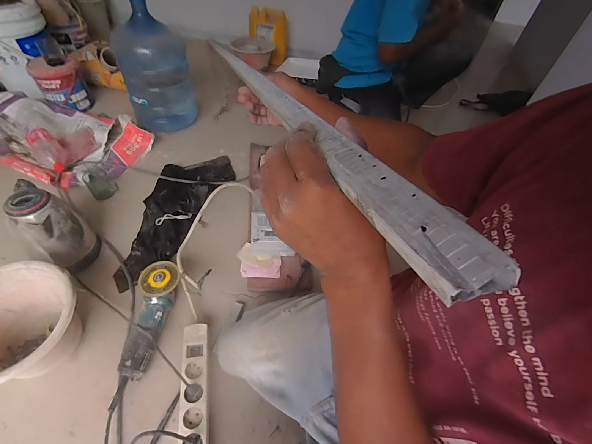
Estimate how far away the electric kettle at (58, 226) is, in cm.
78.3
